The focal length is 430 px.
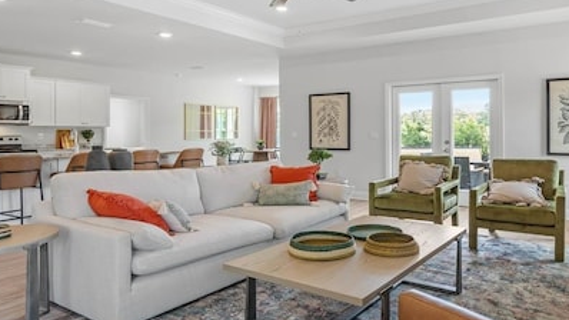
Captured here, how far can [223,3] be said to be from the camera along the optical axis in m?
5.46

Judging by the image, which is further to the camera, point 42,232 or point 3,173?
point 3,173

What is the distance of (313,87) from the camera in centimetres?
741

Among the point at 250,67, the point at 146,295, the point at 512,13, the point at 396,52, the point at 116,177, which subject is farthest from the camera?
the point at 250,67

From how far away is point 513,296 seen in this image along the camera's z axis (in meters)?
2.81

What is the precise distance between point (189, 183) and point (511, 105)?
4.17 metres

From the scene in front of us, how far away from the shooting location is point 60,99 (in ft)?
27.5

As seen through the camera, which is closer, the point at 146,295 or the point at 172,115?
the point at 146,295

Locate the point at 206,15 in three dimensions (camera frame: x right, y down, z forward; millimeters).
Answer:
(-980, -1884, 5686)

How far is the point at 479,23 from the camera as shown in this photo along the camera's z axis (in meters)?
5.06

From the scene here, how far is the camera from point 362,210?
5962 millimetres

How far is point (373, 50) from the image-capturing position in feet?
21.6

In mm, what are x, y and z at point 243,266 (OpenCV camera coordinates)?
(-199, 552, 2359)

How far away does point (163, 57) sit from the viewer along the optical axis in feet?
26.2

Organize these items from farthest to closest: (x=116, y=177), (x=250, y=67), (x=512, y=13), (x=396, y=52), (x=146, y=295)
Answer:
(x=250, y=67), (x=396, y=52), (x=512, y=13), (x=116, y=177), (x=146, y=295)

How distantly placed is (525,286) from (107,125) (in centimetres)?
812

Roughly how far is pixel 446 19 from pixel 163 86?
7.00 meters

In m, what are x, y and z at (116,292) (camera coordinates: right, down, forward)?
(-0.89, 0.71, 2.56)

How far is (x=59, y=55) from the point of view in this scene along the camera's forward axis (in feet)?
26.3

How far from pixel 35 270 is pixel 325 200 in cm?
243

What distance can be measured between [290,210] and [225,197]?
24.8 inches

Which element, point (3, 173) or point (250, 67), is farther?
point (250, 67)

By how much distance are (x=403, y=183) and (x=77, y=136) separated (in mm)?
6844
